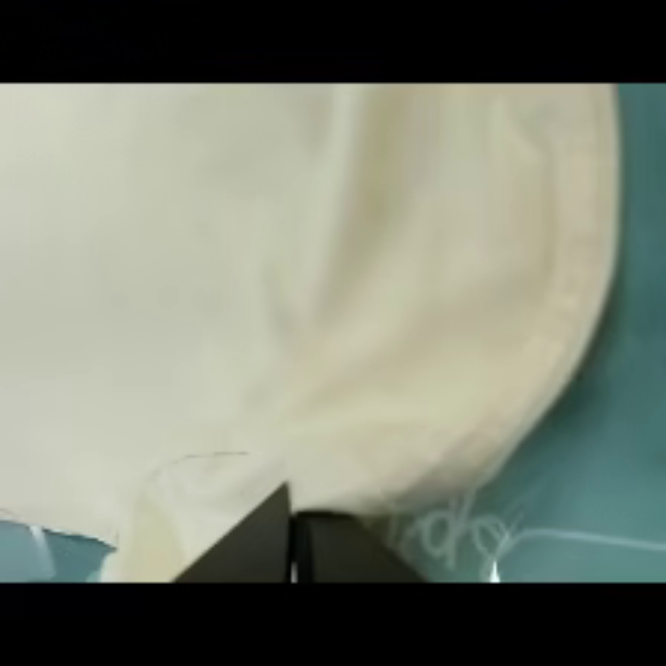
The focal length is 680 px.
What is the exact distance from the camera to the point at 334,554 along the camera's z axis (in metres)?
0.144

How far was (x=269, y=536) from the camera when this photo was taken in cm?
15.3
